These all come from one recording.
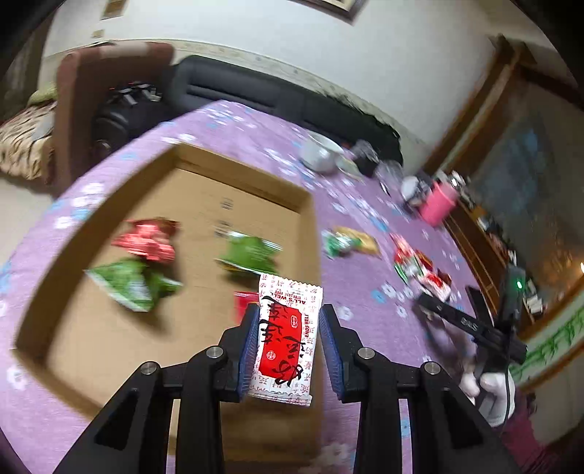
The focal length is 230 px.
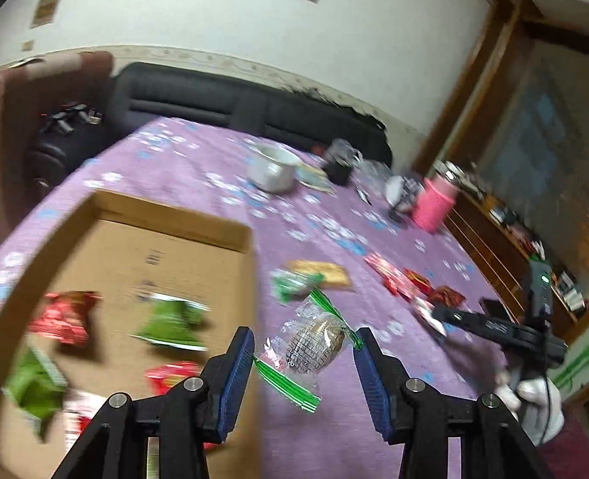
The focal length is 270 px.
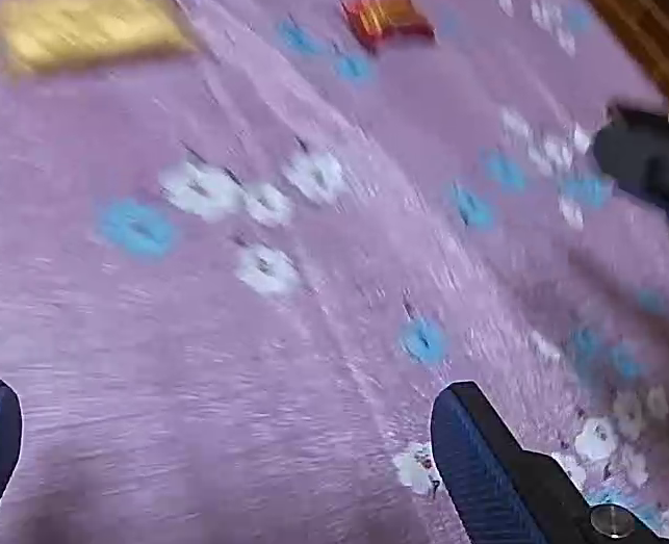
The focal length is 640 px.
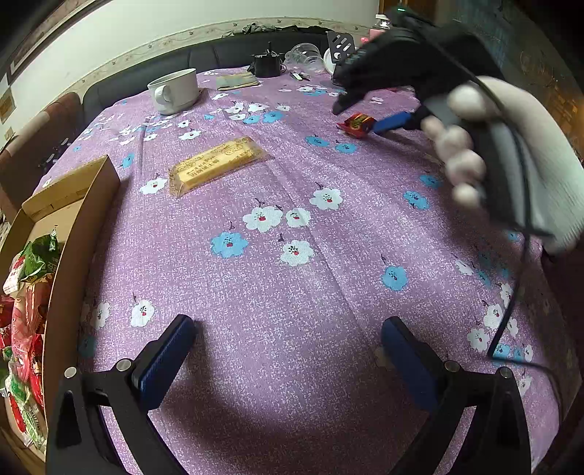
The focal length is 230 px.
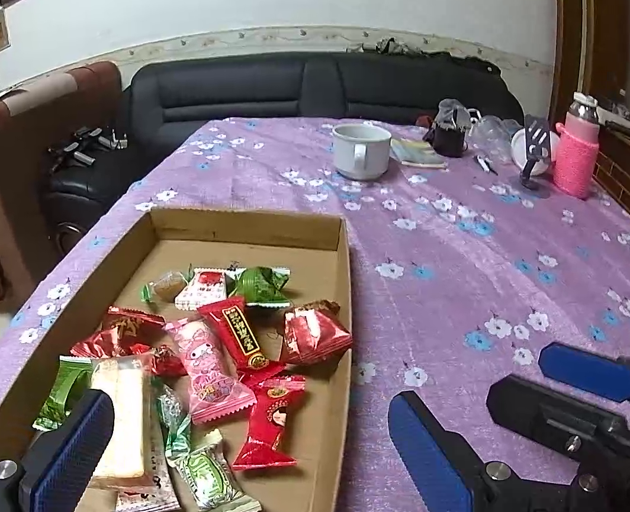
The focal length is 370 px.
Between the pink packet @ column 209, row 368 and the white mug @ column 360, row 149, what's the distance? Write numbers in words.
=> fourteen inches
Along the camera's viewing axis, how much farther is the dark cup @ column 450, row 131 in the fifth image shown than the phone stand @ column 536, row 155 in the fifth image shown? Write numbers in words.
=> three inches
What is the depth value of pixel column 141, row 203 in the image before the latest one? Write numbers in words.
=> six inches
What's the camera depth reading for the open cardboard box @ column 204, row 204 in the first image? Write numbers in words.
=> ten inches
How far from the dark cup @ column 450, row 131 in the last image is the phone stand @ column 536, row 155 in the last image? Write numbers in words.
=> six inches
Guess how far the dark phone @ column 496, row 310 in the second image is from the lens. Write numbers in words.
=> seventeen inches
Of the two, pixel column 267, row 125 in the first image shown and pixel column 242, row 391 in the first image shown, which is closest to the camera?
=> pixel column 242, row 391 in the first image shown
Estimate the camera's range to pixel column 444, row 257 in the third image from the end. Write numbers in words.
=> ten inches
